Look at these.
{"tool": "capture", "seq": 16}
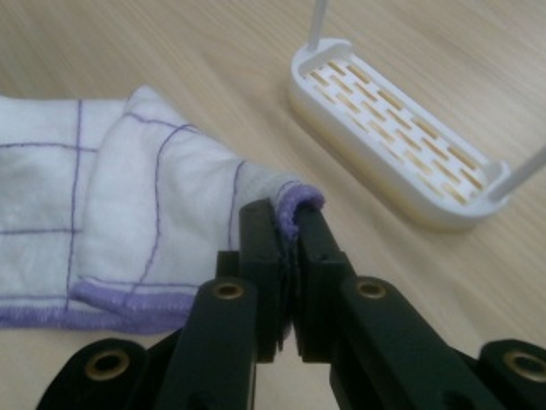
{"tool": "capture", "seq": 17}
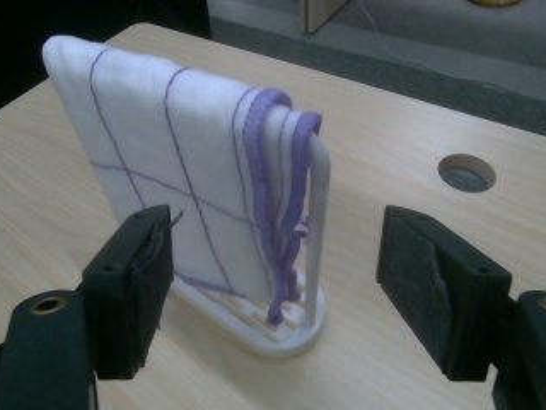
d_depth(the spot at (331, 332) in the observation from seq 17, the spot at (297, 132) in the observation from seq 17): 0.145 m
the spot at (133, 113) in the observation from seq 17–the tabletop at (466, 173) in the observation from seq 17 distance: 0.330 m
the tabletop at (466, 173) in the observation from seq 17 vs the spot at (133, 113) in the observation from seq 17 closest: The spot at (133, 113) in the observation from seq 17
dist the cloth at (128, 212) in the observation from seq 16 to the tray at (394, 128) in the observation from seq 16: 0.185 m
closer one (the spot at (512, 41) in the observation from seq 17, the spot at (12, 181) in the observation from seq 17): The spot at (12, 181) in the observation from seq 17
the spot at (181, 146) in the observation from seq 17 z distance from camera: 0.160 m
